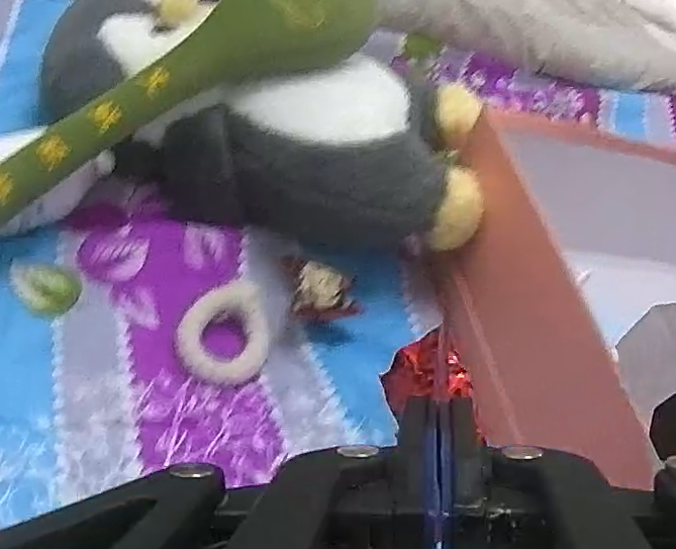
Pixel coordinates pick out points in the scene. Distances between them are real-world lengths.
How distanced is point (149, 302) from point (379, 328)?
0.496ft

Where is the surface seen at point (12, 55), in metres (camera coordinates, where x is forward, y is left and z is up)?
(0.547, 0.263, 0.169)

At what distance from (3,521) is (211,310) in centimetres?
17.4

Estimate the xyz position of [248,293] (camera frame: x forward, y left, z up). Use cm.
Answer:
(45.8, 5.5, -1.2)

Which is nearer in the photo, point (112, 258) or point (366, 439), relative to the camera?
point (366, 439)

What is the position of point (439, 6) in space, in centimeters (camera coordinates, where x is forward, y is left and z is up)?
(73.4, -9.9, 27.2)

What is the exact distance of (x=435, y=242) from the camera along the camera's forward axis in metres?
0.491

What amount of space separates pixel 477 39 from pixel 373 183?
0.380m

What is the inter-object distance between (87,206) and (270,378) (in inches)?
6.53

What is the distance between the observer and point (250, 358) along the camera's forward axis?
0.433 m

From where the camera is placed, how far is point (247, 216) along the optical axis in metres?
0.501

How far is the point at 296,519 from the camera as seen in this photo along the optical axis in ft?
0.280

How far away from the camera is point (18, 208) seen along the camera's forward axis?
0.395m

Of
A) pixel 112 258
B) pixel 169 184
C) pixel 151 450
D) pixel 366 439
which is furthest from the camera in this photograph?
pixel 169 184

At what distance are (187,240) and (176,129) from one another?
71 millimetres

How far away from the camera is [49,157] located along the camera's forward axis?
400 mm

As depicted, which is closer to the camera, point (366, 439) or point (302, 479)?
point (302, 479)

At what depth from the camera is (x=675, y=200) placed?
1.981 ft

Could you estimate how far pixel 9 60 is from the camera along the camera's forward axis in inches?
21.34

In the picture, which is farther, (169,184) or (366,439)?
(169,184)

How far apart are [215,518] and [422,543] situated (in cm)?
2.7

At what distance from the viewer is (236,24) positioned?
461 mm

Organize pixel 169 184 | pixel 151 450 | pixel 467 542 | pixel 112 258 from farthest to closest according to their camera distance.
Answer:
pixel 169 184 > pixel 112 258 > pixel 151 450 > pixel 467 542
